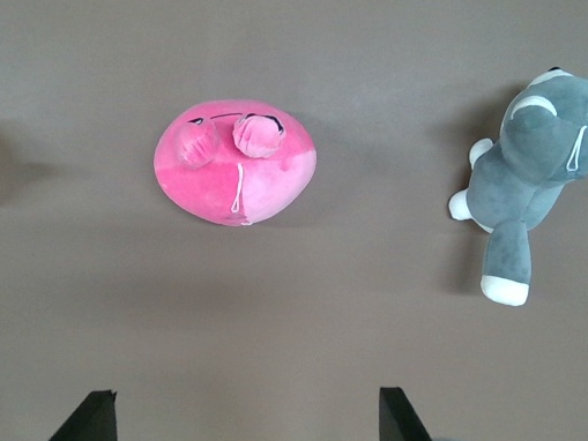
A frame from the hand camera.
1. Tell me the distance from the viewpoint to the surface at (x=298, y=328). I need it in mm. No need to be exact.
647 millimetres
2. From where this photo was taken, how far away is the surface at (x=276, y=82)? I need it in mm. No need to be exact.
597 millimetres
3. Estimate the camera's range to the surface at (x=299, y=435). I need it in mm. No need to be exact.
673 millimetres
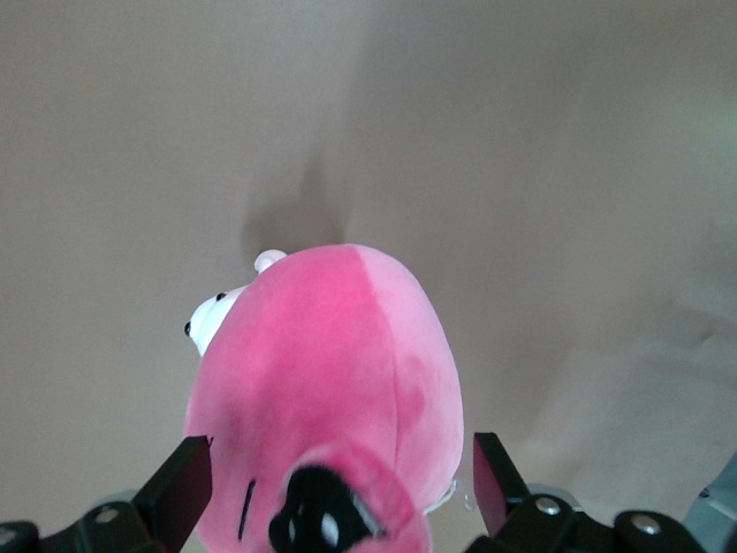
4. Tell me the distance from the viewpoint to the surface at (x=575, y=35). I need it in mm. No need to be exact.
480 millimetres
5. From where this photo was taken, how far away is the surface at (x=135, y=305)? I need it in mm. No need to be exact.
561 millimetres
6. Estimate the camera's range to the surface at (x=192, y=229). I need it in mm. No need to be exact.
531 millimetres
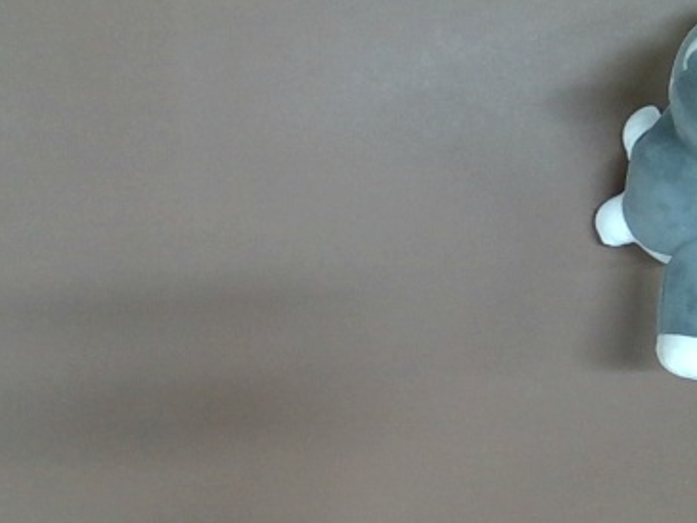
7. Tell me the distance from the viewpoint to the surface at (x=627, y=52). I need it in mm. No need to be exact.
595 millimetres
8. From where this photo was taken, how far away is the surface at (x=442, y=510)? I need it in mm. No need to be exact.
646 millimetres
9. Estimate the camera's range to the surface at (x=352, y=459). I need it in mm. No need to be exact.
640 millimetres
